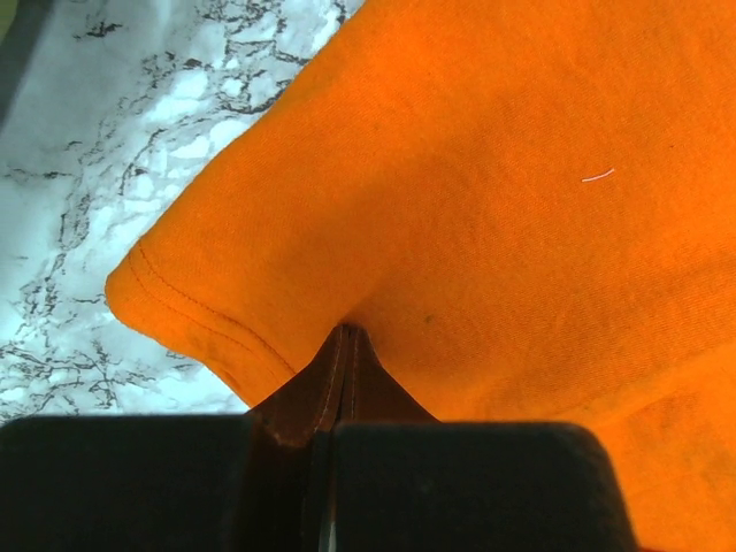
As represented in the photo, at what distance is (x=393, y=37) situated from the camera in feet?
0.36

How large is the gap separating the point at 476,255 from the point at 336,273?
0.140 feet

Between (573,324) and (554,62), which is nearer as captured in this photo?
(554,62)

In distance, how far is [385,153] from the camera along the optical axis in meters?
0.12

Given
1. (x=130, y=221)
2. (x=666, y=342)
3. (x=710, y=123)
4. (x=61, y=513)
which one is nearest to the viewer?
(x=61, y=513)

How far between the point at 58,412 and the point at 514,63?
241mm

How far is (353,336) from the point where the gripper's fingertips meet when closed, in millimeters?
14

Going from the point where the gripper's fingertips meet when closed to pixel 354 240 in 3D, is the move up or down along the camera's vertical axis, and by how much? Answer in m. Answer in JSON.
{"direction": "up", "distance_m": 0.031}

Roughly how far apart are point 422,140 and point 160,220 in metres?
0.08

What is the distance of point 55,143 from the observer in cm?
14.8

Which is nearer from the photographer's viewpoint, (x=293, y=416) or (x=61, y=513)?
(x=61, y=513)

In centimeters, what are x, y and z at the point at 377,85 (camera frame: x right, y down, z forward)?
(0.2, -5.0, 11.5)

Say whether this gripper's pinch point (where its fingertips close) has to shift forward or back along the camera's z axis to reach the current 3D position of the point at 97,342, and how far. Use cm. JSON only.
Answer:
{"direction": "forward", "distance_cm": 3.6}

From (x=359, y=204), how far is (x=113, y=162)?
3.33 inches

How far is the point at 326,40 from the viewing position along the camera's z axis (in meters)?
0.12

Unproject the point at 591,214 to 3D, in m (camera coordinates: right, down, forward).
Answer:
(0.058, -0.018, 0.119)

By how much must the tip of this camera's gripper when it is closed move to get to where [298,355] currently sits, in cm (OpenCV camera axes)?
(-1.8, 0.7, 0.5)

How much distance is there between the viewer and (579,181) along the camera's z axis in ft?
0.38

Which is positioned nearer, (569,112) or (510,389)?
(569,112)

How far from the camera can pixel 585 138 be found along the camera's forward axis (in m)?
0.11

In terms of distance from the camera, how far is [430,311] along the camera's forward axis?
0.14m

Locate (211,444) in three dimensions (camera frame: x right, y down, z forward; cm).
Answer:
(-1.2, 1.2, 3.2)

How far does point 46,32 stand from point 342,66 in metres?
0.09

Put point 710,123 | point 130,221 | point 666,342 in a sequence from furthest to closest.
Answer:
point 130,221
point 666,342
point 710,123

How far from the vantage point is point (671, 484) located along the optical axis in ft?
0.48

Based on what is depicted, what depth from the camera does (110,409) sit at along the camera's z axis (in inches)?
7.96

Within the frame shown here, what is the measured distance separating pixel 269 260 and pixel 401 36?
0.238 feet
